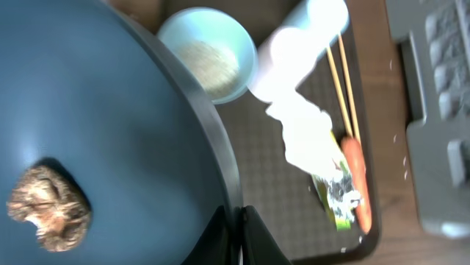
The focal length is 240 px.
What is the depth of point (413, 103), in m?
0.387
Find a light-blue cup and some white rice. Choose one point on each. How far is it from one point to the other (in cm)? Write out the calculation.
Light-blue cup: at (201, 24), depth: about 30.8 cm
White rice: at (211, 62), depth: about 32.4 cm
Offset in the image plane: about 4.7 cm
Depth offset = 32.4 - 30.8 = 1.6 cm
Total distance = sqrt(offset in the image plane^2 + depth offset^2) = sqrt(4.7^2 + 1.6^2) = 5.0 cm
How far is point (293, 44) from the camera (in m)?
0.269
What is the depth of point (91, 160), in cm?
13.1
